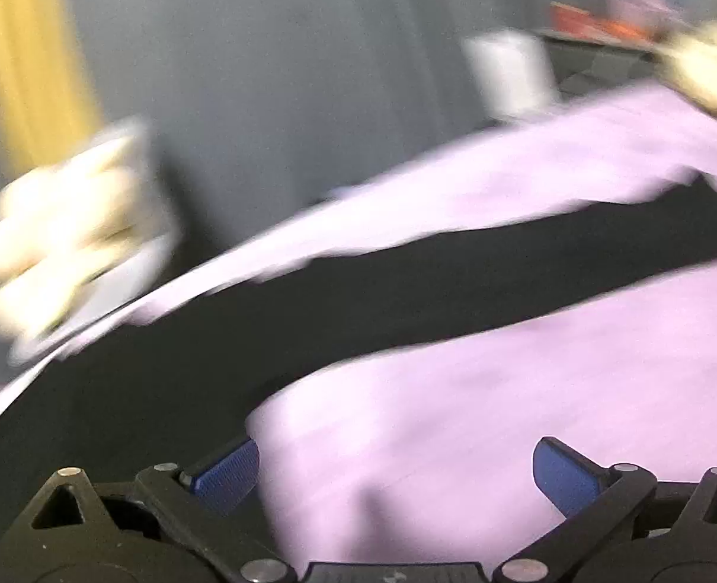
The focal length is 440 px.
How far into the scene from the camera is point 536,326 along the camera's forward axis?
0.893 ft

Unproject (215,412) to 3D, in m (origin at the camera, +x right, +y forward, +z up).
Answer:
(-0.108, 0.311, -0.088)

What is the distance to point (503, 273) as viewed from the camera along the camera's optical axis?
1.061 ft

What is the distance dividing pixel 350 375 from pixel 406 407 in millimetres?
52

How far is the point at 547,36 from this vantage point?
3.571 ft

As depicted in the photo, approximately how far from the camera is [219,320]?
0.404 m

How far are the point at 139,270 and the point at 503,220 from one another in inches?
28.37

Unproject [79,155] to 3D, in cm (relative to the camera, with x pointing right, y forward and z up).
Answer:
(-76.2, 99.7, 39.0)

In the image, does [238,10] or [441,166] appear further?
[238,10]

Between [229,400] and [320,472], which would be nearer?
[320,472]

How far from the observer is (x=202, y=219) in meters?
1.157

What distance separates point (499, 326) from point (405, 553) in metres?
0.159

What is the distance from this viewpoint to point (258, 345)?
35.3 centimetres

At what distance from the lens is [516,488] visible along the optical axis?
195 mm

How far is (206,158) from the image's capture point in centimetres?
109.3

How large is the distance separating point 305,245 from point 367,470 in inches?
11.21

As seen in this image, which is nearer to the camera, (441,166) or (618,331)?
(618,331)

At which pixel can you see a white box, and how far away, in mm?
[514,75], 899 mm
